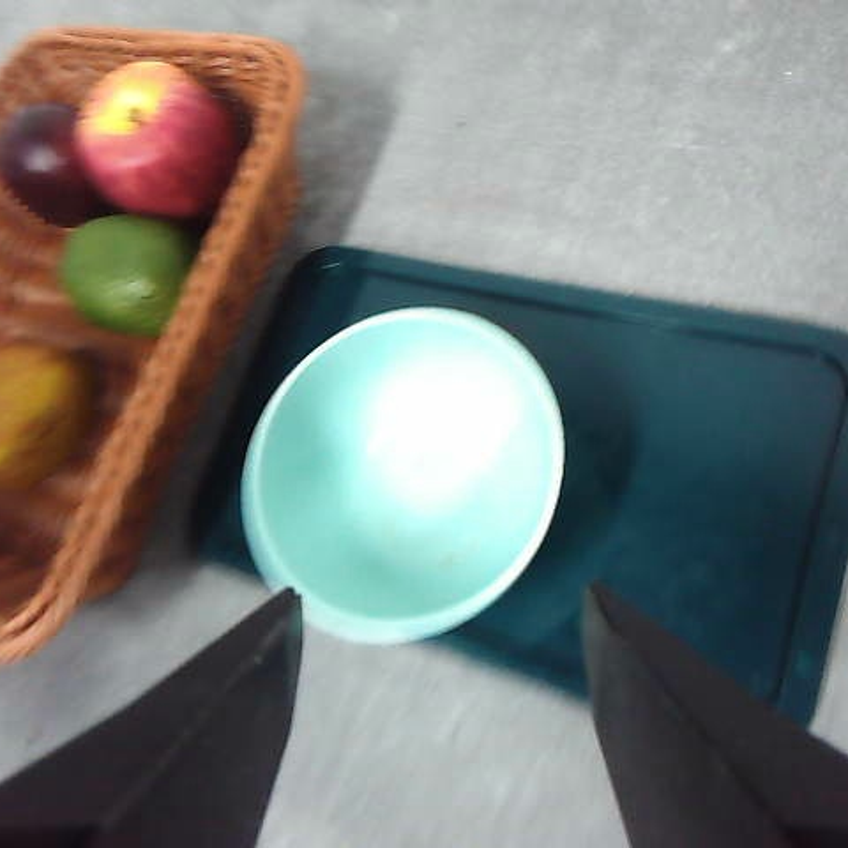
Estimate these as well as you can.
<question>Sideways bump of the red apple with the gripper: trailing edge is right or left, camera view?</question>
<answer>Right</answer>
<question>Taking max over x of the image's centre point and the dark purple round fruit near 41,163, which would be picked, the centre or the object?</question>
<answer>The centre</answer>
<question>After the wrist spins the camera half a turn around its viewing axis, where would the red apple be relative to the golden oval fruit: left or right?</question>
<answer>Left</answer>
